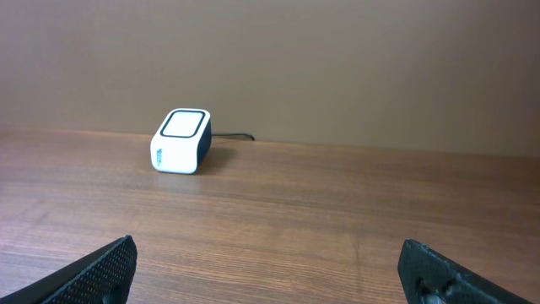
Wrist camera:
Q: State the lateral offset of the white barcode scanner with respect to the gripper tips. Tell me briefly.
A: Approximately 16 cm to the left.
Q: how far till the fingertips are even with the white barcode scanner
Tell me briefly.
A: 38 cm forward.
